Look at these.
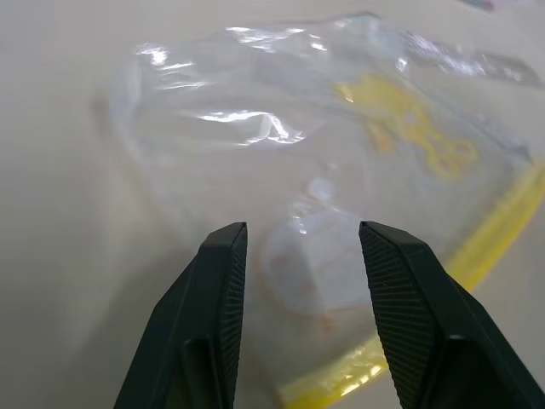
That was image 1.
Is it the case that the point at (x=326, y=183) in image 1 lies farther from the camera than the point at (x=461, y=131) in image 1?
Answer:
nope
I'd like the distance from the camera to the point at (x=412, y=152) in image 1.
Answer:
Depth: 7.1 inches.
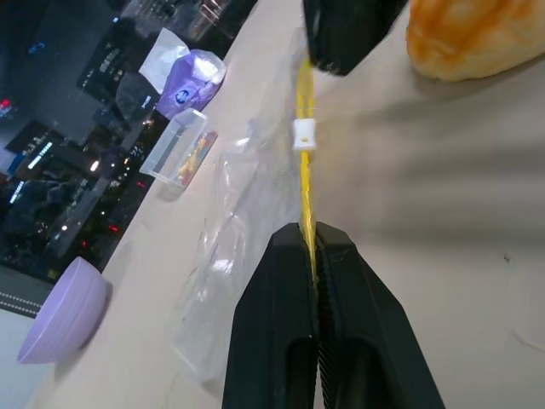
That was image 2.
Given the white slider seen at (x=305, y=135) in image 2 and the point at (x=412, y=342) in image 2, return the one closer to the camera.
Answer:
The point at (x=412, y=342) in image 2 is in front.
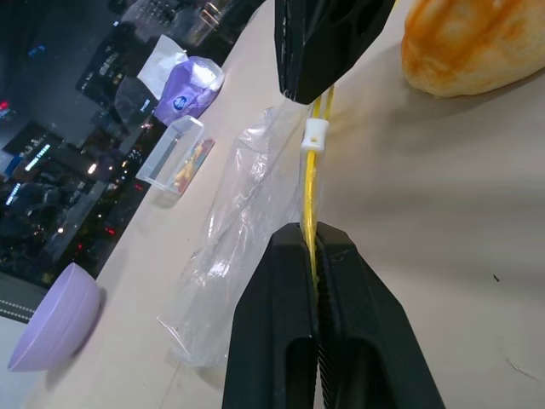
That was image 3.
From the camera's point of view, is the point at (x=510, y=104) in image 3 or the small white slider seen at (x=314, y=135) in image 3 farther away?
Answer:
The point at (x=510, y=104) in image 3 is deeper.
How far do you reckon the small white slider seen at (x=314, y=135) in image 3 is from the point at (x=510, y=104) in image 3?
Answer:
Close to 3.3 inches.
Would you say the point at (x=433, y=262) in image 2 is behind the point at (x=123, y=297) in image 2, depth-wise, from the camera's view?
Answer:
nope
